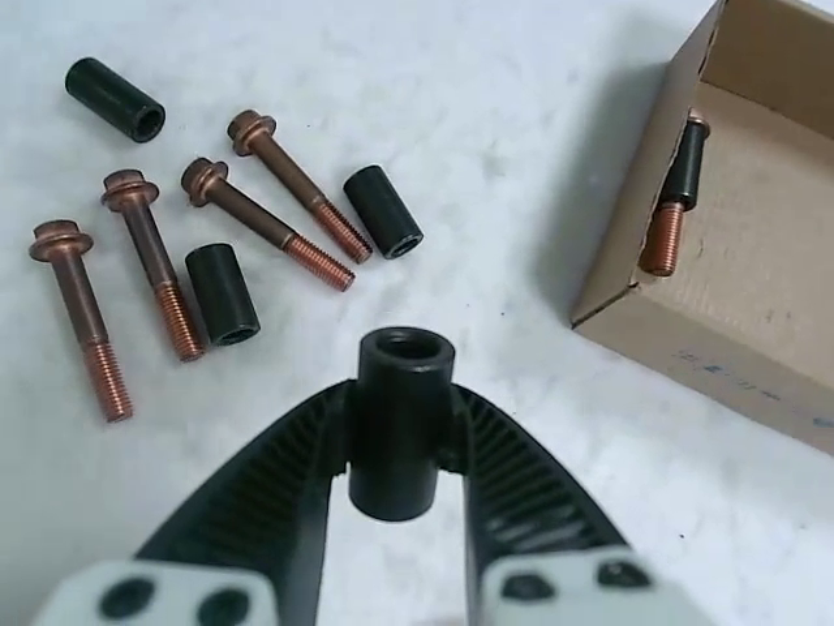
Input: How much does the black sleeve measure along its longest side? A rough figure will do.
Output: About 4 centimetres.
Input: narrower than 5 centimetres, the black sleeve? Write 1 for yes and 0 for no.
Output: 1
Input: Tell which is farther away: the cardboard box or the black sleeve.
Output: The cardboard box.
